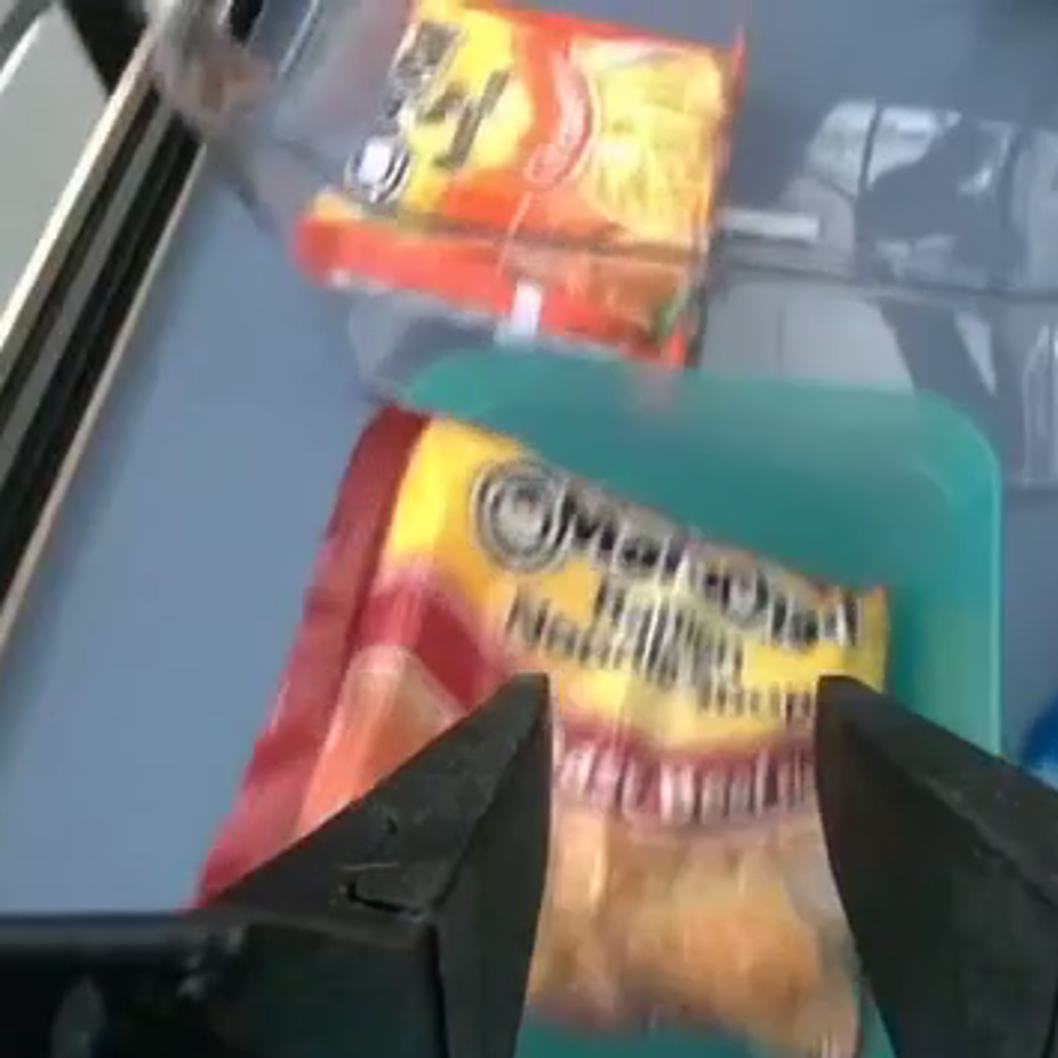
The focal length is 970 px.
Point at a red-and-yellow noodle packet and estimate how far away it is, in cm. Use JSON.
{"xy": [518, 207], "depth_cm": 25.5}
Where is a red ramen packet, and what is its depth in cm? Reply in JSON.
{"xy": [500, 572], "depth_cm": 18.7}
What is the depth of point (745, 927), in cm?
17.6
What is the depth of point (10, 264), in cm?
148.8
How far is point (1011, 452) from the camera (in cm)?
27.0
